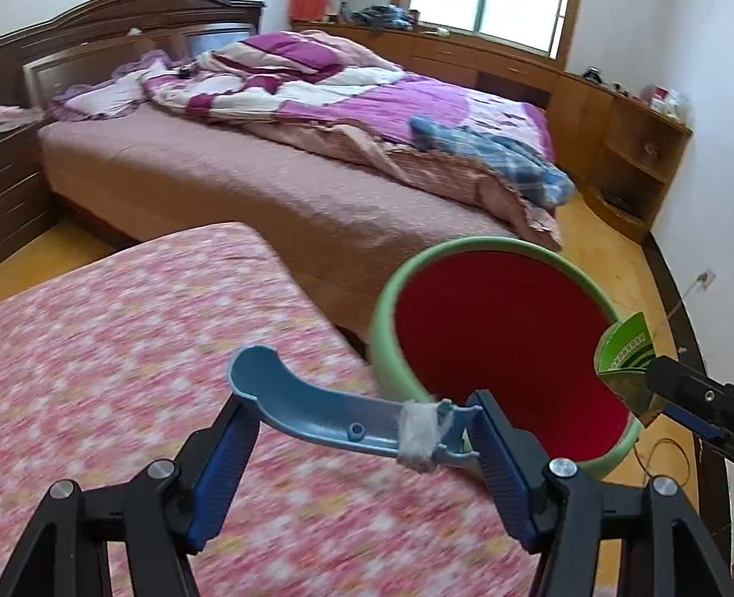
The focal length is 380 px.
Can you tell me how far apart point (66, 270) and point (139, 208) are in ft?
1.74

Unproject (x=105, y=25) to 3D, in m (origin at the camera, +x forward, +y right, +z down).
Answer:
(1.209, -1.395, -1.450)

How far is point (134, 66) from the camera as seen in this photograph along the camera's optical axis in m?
1.42

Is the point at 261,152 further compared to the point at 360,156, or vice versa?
the point at 261,152

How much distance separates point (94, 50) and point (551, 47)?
127.44 inches

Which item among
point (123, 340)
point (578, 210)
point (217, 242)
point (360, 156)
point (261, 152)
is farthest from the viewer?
point (578, 210)

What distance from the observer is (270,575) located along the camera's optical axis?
0.476ft

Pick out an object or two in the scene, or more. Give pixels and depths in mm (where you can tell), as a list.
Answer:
- large bed [310,138]: 824 mm
- dark nightstand [5,180]
- pink floral mattress [66,382]: 203 mm
- wooden cabinet [633,138]: 1769 mm

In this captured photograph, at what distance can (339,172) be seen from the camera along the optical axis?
0.76m

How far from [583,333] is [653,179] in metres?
2.20

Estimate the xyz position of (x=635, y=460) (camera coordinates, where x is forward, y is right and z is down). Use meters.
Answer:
(0.788, 0.762, 0.459)

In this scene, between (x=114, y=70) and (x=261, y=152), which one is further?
(x=114, y=70)

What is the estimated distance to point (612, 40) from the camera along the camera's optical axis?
1933 mm

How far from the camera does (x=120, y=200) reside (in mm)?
941

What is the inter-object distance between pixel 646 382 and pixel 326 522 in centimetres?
17.9

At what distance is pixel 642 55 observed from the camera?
1.84 m

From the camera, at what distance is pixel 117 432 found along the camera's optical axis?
0.618 feet

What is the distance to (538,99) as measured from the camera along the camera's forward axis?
7.489 feet
